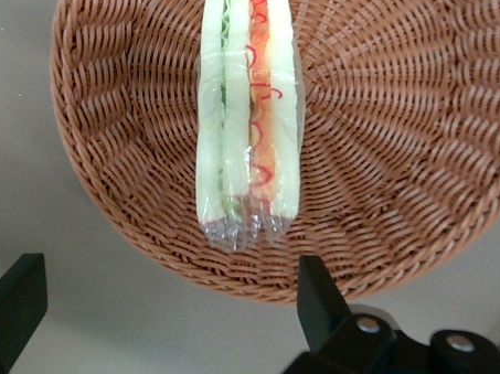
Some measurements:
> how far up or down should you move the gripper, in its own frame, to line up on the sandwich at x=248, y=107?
up: 0.052 m
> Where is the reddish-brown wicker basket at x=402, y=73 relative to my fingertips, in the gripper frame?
right: 0.140 m; up: 0.065 m; forward: 0.125 m
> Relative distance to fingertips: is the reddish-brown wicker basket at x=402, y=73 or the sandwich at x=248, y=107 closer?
the sandwich
